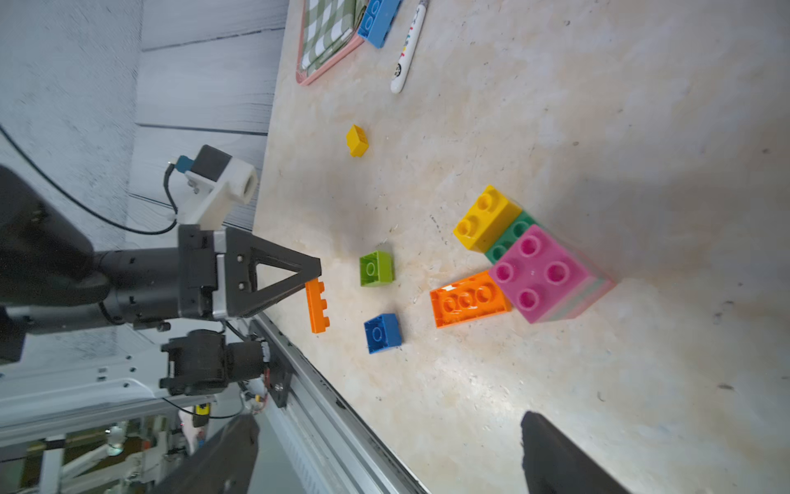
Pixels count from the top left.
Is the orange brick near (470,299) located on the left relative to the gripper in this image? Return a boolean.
False
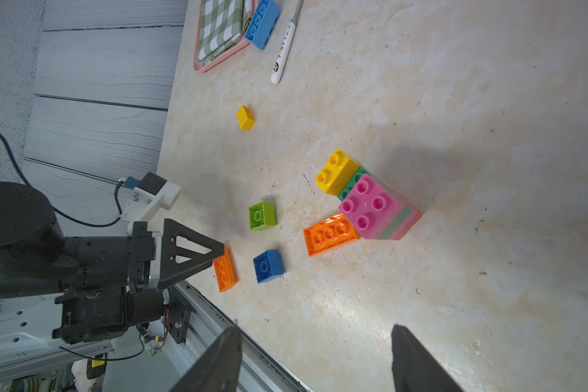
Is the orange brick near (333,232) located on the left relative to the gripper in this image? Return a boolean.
False
